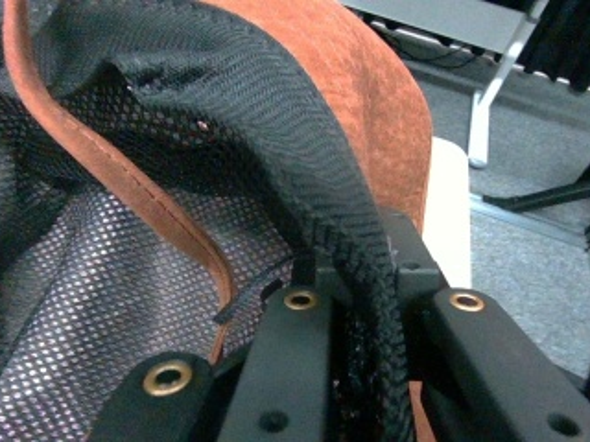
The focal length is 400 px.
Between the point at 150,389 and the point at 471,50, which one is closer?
the point at 150,389

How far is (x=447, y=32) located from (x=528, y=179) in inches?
24.87

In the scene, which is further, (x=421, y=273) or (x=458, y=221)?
(x=458, y=221)

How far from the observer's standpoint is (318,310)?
0.234 feet

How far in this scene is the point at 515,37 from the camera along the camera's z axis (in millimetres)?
1361

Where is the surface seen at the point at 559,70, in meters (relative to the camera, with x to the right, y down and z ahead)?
(1.272, -0.723, 1.835)

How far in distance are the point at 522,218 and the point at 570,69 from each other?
1.074m

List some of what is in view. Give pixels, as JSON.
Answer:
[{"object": "thin brown strap", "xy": [152, 210]}]

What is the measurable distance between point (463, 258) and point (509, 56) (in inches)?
54.76

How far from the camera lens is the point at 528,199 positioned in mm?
1210

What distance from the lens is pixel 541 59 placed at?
1.829 meters

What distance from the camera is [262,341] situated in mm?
64

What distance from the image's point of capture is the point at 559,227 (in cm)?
123.4

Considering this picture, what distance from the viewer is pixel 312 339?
0.064 meters

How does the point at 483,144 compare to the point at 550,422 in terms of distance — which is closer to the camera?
the point at 550,422

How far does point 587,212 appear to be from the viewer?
1.289 meters

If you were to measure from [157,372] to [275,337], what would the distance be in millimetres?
18

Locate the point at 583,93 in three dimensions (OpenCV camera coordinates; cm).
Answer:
(141.4, -62.9, 186.3)
